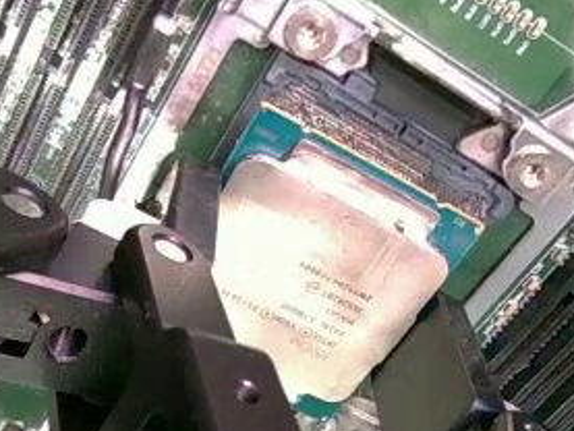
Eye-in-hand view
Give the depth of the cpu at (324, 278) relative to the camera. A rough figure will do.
In this image, the depth of the cpu at (324, 278) is roughly 15 centimeters.

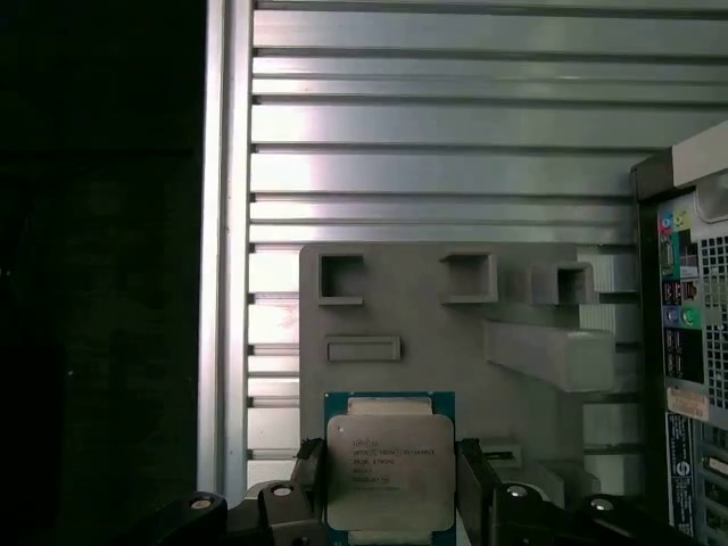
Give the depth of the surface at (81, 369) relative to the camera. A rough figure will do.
In this image, the depth of the surface at (81, 369) is roughly 116 centimeters.

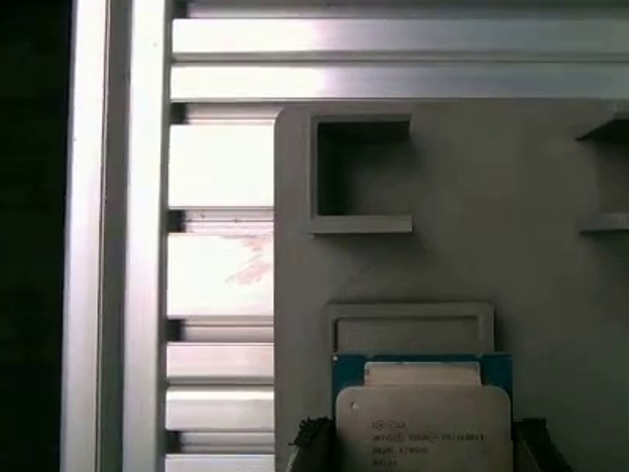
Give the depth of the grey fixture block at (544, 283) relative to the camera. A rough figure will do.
In this image, the depth of the grey fixture block at (544, 283) is roughly 21 centimeters.

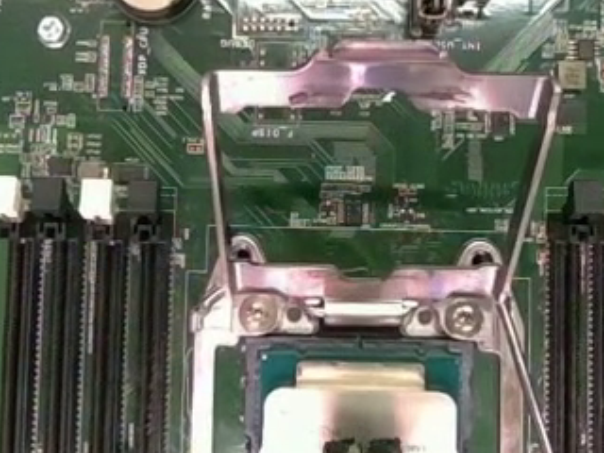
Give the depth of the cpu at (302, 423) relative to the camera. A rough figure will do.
In this image, the depth of the cpu at (302, 423) is roughly 17 centimeters.

